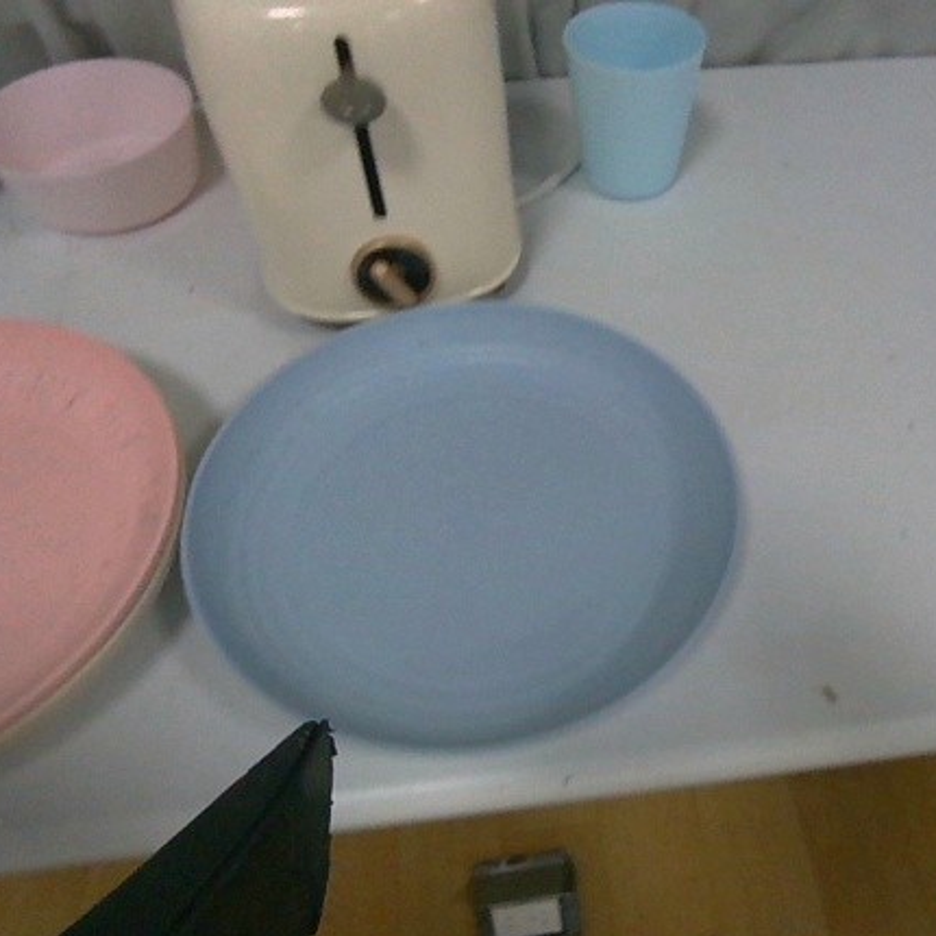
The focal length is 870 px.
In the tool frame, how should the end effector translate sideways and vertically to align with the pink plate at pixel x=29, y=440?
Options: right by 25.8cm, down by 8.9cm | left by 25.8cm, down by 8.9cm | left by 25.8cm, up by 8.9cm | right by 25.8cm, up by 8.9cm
left by 25.8cm, down by 8.9cm

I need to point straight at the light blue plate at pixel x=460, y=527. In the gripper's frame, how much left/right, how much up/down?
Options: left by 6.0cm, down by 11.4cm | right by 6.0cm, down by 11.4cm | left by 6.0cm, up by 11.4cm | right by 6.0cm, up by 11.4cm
left by 6.0cm, down by 11.4cm

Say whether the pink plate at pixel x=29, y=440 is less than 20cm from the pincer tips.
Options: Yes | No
No

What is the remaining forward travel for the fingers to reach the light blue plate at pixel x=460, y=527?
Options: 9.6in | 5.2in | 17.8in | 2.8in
9.6in

